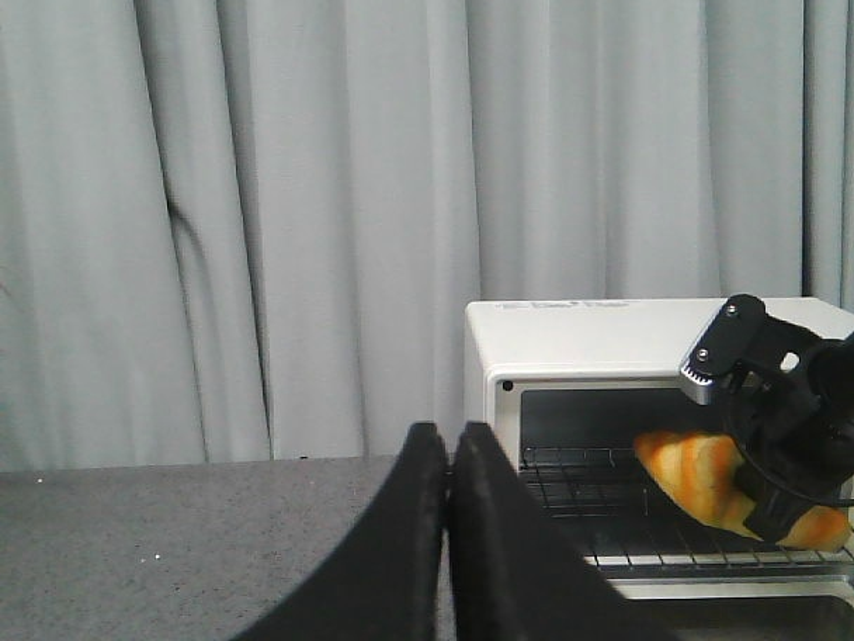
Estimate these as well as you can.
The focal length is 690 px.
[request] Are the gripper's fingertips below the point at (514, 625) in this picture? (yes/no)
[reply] no
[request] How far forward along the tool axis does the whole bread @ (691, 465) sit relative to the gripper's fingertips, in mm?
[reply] ~332 mm
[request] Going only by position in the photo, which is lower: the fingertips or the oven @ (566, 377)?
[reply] the fingertips
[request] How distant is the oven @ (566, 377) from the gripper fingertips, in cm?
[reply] ~38.8 cm
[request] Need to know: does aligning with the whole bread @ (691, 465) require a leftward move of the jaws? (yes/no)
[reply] no
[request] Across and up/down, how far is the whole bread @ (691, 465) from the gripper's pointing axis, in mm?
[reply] right 183 mm, down 240 mm
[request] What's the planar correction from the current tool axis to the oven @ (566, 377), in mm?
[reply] right 88 mm, down 169 mm
